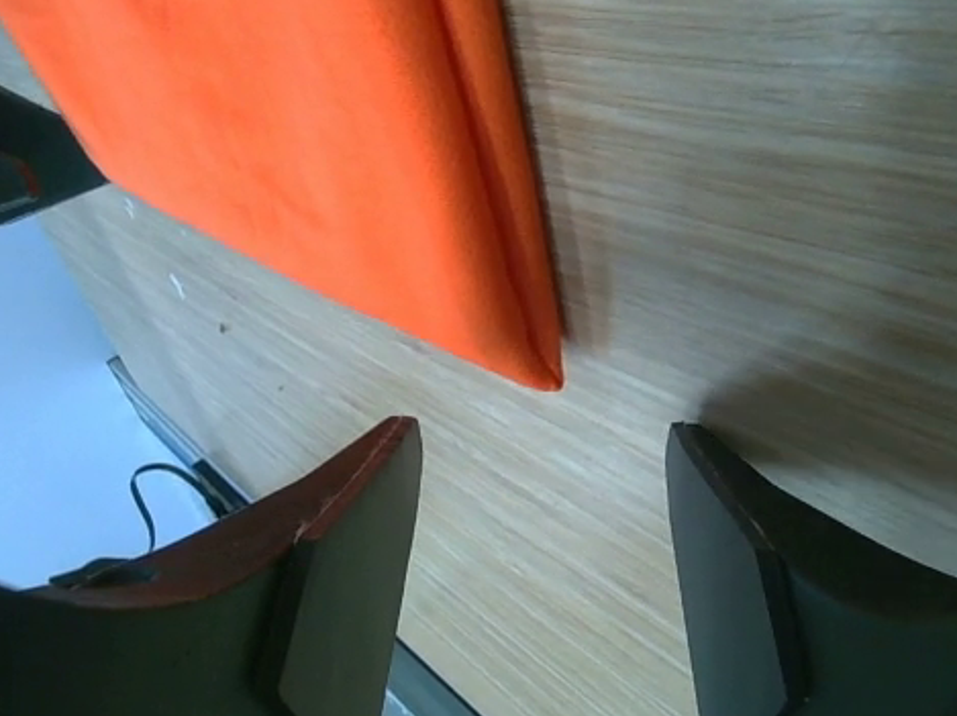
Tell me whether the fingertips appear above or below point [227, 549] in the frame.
Above
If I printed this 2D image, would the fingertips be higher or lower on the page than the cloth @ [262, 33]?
Lower
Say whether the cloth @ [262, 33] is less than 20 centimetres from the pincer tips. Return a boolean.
True
